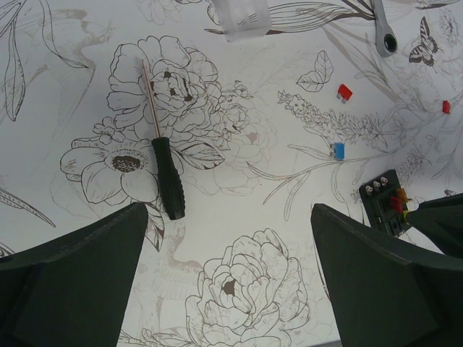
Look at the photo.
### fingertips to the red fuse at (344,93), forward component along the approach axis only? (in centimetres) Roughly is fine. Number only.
22

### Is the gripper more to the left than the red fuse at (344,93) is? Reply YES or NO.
YES

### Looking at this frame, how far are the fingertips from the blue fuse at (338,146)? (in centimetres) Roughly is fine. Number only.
24

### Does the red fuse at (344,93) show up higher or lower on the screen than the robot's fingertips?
higher

